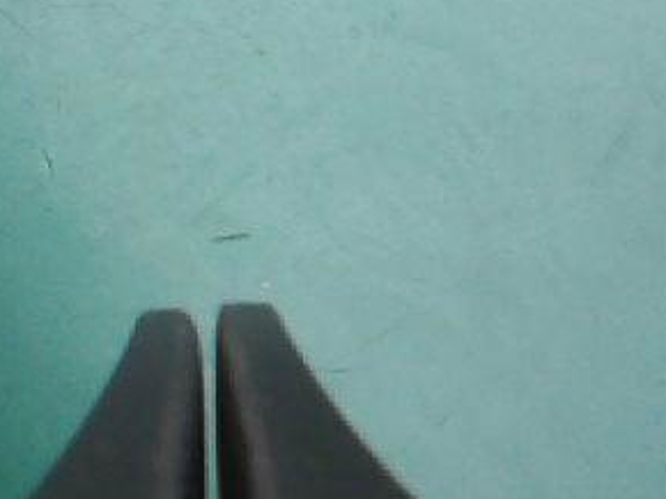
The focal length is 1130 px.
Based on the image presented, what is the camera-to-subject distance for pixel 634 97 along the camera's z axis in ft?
1.00

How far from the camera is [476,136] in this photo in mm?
298

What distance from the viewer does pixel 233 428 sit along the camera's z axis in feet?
0.32

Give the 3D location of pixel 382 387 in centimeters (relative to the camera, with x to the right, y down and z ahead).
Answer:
(1.1, 3.2, 27.8)

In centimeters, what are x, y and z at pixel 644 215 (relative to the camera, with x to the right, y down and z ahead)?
(7.6, -0.9, 29.5)

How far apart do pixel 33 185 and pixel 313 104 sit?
7.6cm

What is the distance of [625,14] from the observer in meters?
0.31

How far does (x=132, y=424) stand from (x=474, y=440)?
192 millimetres

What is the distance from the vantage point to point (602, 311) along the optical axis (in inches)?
11.31

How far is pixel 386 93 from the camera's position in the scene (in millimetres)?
300

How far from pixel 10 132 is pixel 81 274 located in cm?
4.4

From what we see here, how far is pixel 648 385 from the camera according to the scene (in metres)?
0.28

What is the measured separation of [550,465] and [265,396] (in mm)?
190

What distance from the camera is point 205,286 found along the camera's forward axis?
282mm

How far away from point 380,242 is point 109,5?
98mm

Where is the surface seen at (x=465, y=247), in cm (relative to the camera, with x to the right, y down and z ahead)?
(3.2, -0.1, 28.9)

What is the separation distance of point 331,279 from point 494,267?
0.04 m

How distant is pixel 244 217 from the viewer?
0.29 m
